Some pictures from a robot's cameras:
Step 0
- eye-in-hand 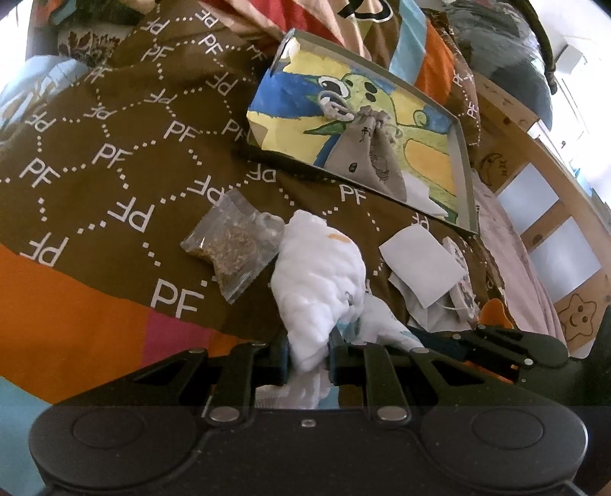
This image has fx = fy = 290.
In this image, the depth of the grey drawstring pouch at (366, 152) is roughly 312 mm.
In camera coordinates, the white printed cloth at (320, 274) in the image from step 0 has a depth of 137 mm.
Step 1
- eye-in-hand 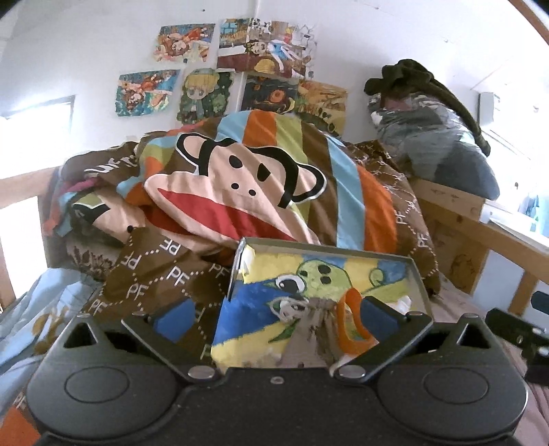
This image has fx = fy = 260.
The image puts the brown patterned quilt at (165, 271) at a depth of 381 mm.
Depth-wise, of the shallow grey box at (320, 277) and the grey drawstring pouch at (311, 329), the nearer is the grey drawstring pouch.
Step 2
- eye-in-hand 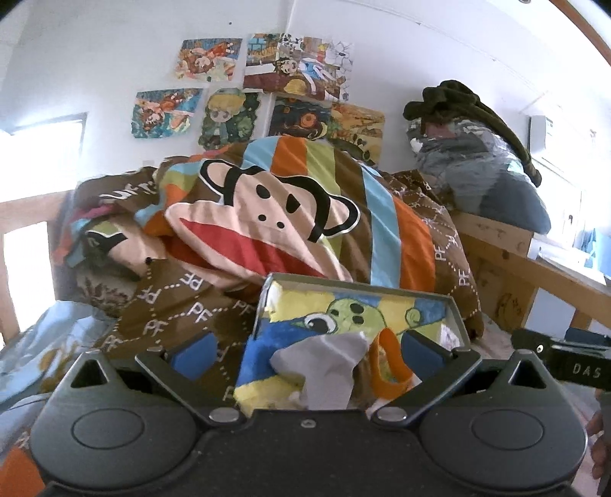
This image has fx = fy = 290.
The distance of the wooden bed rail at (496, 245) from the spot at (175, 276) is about 849 mm.
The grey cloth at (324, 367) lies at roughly 366 mm from the camera.
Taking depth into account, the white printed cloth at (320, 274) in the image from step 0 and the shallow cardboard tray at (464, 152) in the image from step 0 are 461 mm apart.
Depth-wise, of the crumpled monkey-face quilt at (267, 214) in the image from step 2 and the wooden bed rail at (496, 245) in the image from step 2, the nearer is the crumpled monkey-face quilt.
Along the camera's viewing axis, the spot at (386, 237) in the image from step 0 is 293 mm out.
